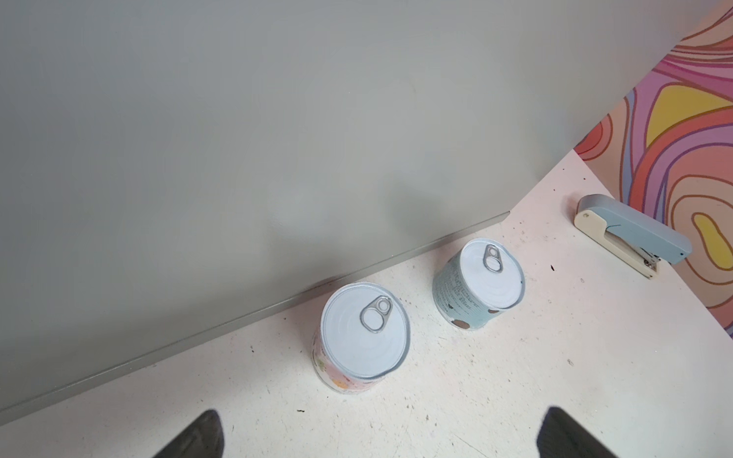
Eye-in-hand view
1. I'm trying to tell which is farther from the camera, the pink can at (363, 335) or the blue can at (477, 282).
the blue can
2. am i right that the spot at pixel (386, 354) is further from camera than the spot at pixel (256, 142)
Answer yes or no.
yes
3. How far does the spot at pixel (16, 25) lie from the point of view of this shot?
Around 0.079 m.
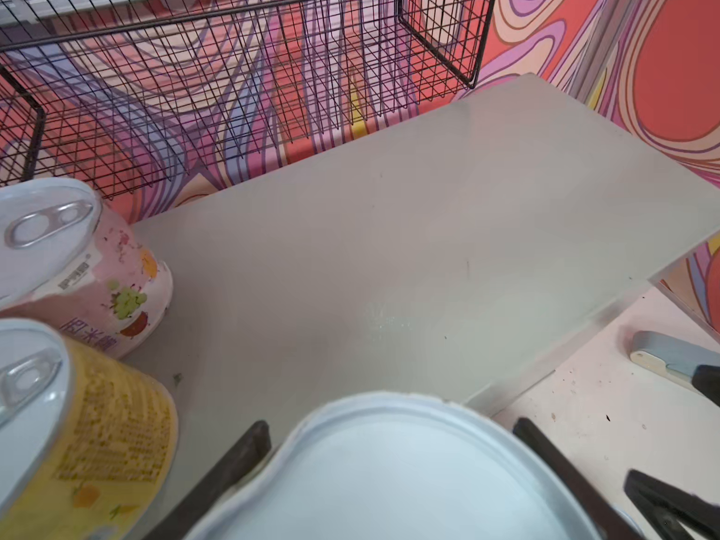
4. I'm trying to tell which is farther from the camera, the held can at (399, 483) or the yellow-labelled can at (36, 434).
the yellow-labelled can
5. am i right that the spot at pixel (484, 183) is further from camera than the pink-labelled can at (50, 260)
Answer yes or no.
yes
6. How far does the spot at pixel (683, 17) lie from the point of view of this shot?
Around 0.407 m.
